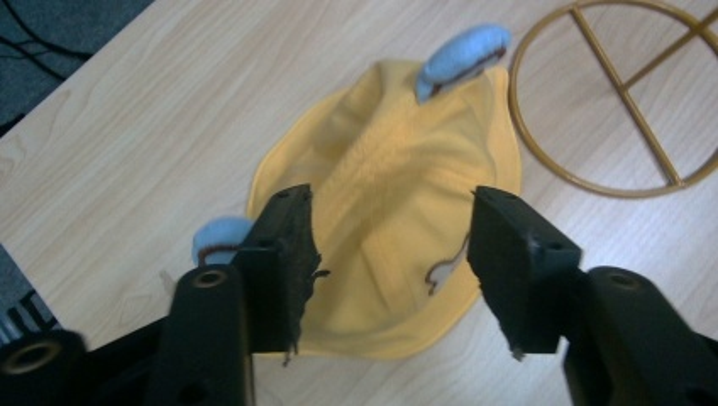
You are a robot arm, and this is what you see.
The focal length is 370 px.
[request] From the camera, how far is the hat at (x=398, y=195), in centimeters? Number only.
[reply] 16.5
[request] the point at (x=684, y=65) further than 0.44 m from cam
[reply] nope
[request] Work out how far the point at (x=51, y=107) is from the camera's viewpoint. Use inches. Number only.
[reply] 12.4
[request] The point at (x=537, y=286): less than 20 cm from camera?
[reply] yep
